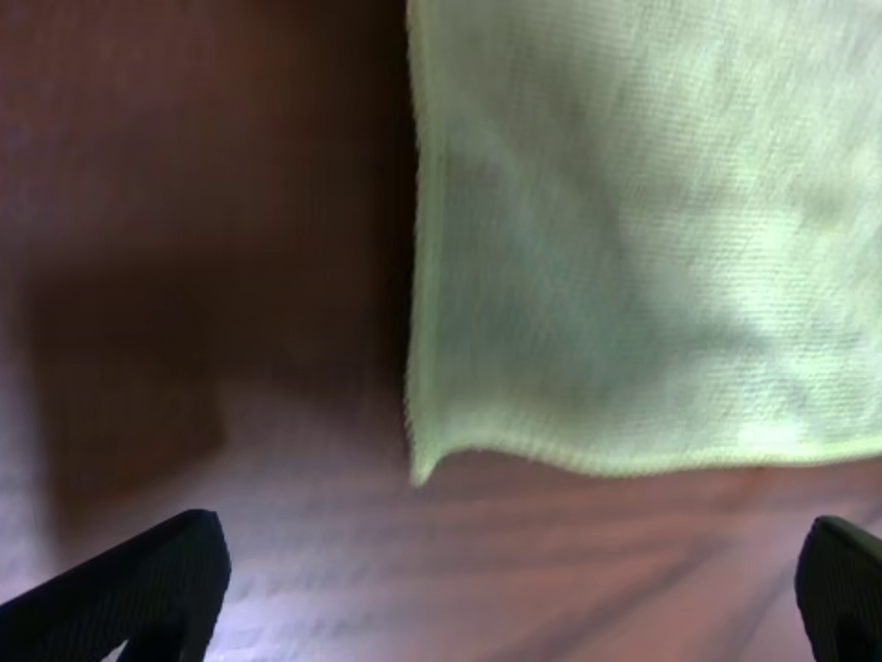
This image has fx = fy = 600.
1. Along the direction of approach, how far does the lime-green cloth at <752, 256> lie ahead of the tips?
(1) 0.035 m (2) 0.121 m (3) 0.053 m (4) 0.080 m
4
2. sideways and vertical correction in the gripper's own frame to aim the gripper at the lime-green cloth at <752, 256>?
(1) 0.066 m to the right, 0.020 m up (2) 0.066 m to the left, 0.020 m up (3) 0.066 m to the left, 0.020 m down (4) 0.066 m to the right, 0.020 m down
1
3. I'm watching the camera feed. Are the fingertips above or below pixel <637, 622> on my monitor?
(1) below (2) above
2
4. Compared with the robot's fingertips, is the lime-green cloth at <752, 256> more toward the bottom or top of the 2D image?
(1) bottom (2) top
2
